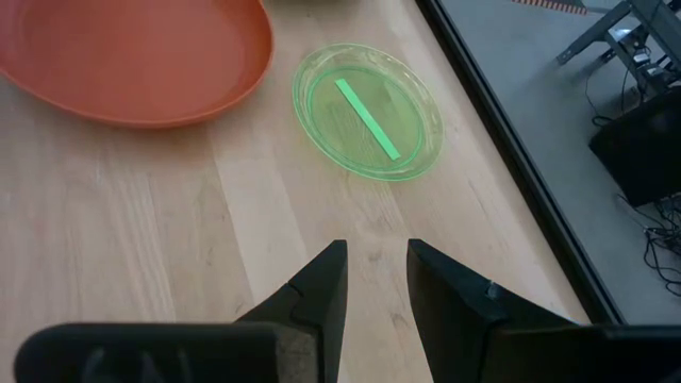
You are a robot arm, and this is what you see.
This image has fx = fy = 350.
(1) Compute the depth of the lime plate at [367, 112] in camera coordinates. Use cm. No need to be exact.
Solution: 34 centimeters
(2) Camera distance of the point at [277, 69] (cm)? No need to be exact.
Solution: 32 centimeters
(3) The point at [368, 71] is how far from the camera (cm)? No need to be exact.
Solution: 37 centimeters
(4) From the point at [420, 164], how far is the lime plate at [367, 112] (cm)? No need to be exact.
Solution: 7 centimeters
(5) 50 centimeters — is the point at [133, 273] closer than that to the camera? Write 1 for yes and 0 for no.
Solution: 1
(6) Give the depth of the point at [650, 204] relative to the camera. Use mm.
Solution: 1991 millimeters
